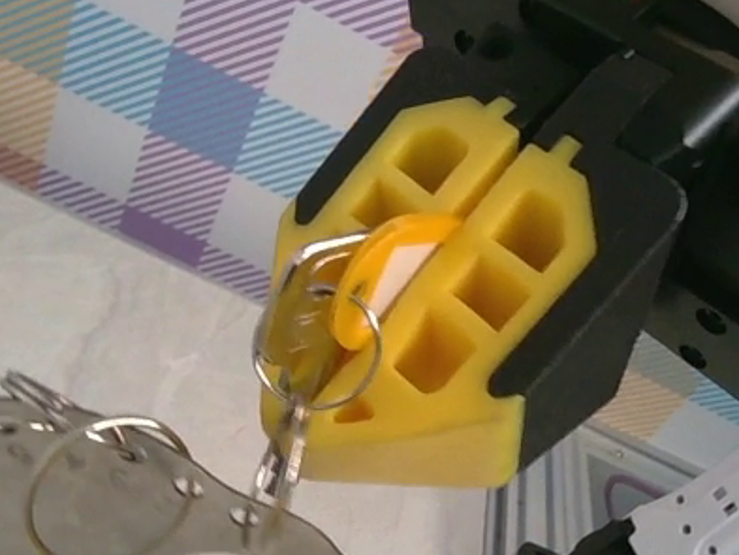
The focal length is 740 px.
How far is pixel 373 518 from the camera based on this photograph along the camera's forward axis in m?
0.569

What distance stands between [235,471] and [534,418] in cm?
47.4

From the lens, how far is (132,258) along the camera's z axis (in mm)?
690

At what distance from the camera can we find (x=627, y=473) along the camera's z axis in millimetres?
746

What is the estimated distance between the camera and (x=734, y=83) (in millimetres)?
107

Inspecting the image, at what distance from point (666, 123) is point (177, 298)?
60.9 centimetres

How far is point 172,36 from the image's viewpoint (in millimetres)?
673

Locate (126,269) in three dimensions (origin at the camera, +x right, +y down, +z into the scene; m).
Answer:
(-0.215, -0.006, 0.672)

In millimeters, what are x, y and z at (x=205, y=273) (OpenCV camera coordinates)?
(-172, -3, 795)

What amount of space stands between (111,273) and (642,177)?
61.7 centimetres

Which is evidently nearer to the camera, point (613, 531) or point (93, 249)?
point (613, 531)

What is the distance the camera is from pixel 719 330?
140 millimetres

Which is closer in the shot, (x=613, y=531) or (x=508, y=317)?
(x=508, y=317)

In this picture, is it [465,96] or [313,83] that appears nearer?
[465,96]

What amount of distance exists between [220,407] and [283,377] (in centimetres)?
49.8

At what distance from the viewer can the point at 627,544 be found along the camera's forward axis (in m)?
0.448

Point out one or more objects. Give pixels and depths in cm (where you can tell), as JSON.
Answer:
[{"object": "small brass-yellow key", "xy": [388, 256], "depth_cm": 10.7}, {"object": "keyring", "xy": [110, 499]}]

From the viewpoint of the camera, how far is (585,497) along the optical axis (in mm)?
688
